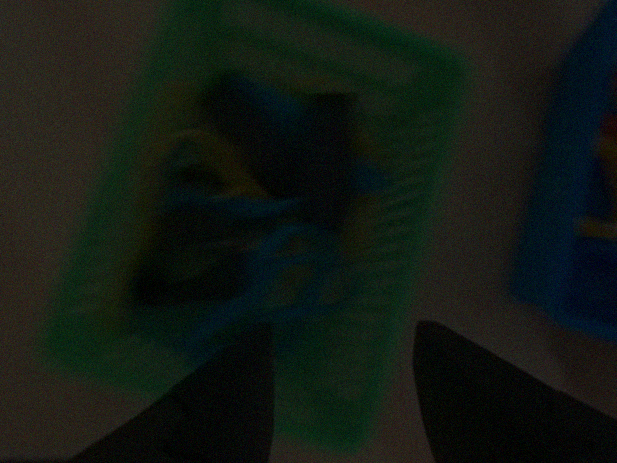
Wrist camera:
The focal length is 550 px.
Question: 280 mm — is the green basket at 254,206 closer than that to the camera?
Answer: yes

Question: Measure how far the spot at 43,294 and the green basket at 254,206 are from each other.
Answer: about 96 mm

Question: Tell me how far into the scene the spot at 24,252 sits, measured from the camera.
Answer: about 225 mm

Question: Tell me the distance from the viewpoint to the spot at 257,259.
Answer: about 212 mm

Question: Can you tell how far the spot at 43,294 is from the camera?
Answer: about 224 mm

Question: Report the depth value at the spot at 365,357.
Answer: about 201 mm

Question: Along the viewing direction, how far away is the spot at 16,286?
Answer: about 222 mm

